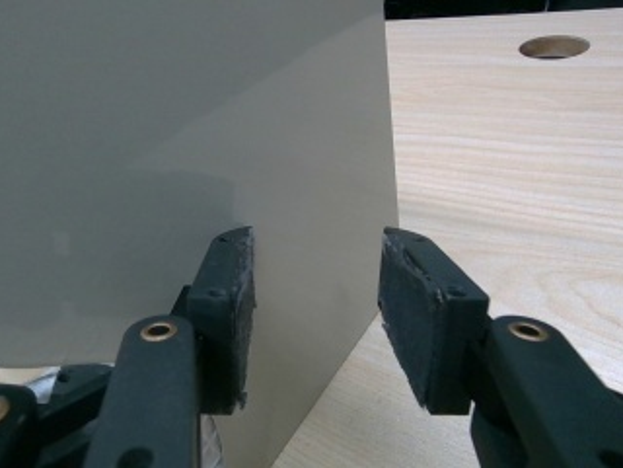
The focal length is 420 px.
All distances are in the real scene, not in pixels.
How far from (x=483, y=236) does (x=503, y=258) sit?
0.053 feet

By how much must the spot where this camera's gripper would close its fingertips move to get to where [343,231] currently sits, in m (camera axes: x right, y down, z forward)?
(0.012, -0.008, 0.052)

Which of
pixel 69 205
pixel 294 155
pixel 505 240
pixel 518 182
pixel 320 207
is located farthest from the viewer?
pixel 518 182

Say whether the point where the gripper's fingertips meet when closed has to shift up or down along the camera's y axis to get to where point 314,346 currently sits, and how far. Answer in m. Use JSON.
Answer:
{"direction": "down", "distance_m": 0.036}

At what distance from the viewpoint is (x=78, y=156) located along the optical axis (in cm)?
7.2

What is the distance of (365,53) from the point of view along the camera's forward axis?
0.149m

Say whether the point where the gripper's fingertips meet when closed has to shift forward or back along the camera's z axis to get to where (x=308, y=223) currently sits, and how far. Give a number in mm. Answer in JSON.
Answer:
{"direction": "forward", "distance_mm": 26}

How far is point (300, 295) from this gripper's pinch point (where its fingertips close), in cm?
3.5

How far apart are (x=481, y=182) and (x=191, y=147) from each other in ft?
0.679

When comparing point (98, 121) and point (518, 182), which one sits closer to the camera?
point (98, 121)

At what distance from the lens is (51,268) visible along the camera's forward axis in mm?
72

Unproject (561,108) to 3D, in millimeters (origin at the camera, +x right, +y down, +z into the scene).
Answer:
(168, -85, 297)

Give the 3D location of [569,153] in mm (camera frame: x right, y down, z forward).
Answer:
(151, -48, 260)

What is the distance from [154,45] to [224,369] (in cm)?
6.1

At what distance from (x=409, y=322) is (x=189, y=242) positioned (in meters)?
0.050

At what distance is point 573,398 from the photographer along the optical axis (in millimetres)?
56

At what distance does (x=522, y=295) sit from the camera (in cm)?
19.3

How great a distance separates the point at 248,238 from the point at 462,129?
0.799 ft

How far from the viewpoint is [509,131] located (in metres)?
0.287

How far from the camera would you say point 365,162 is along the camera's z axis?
0.168 meters

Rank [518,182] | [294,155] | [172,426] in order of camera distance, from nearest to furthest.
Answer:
1. [172,426]
2. [294,155]
3. [518,182]

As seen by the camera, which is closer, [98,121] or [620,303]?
[98,121]

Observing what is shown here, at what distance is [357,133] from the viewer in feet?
0.528

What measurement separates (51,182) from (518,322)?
0.082 metres

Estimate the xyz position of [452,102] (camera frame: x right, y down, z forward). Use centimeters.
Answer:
(10.6, -9.9, 32.7)

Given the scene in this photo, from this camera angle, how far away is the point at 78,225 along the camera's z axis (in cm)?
7.4

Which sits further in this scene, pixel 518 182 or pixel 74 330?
pixel 518 182
